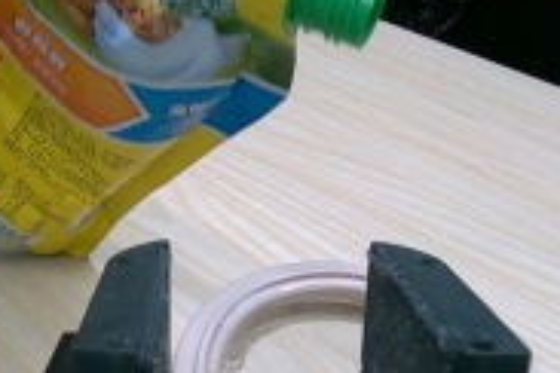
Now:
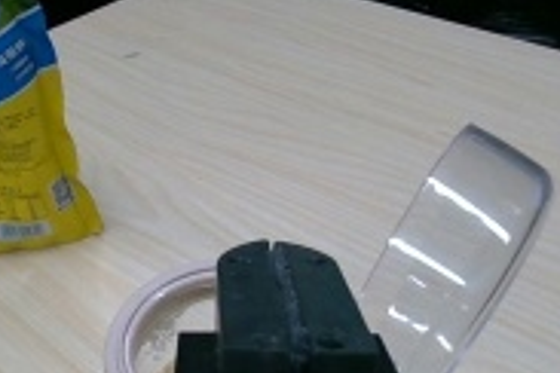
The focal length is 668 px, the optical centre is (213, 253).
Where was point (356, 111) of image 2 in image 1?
[397, 132]
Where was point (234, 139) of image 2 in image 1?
[258, 141]
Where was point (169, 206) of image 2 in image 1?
[183, 206]
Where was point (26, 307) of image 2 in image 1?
out of view
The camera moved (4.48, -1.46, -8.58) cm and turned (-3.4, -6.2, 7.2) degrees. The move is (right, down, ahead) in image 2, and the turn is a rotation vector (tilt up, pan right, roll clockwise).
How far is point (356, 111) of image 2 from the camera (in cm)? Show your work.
Match in image 1: (397, 132)
Lens distortion: small
With the camera's turn undone = (397, 132) rotated by (3.4, 6.2, -7.2) degrees = (460, 57)
Shift in x = 460 − 356 = 104 px
Pixels from centre = 460 − 213 = 247 px
Depth = (focal length × move right − pixels from centre × move ahead) ÷ shift = (668 × 4.48 − 247 × (-8.58)) ÷ 104 = (2992.64 − (-2119.26)) ÷ 104 = 5111.9 ÷ 104 = 49.2 cm
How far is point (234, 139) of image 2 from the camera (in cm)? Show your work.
Match in image 1: (258, 141)
Lens distortion: small
With the camera's turn undone = (258, 141) rotated by (3.4, 6.2, -7.2) degrees = (315, 89)
Shift in x = 315 − 234 = 81 px
Pixels from centre = 315 − 213 = 102 px
Depth = (focal length × move right − pixels from centre × move ahead) ÷ shift = (668 × 4.48 − 102 × (-8.58)) ÷ 81 = (2992.64 − (-875.16)) ÷ 81 = 3867.8 ÷ 81 = 47.8 cm
